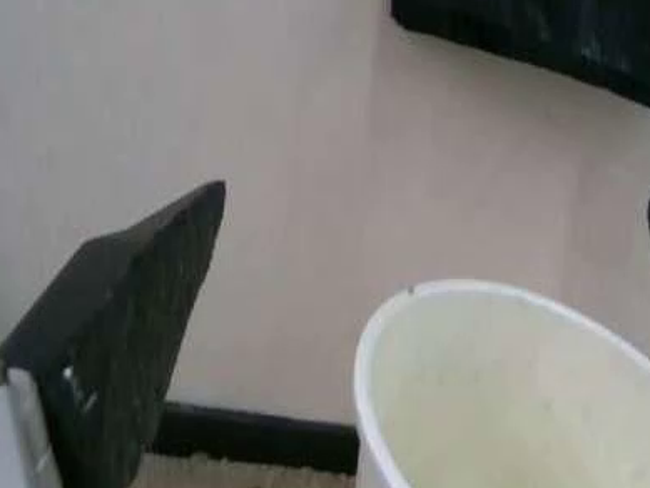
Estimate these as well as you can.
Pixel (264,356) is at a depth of 62 cm.
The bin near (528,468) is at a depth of 49 cm.
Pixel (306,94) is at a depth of 53 cm.
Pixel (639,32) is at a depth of 44 cm.
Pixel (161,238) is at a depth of 10 cm.
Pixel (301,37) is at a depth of 51 cm.
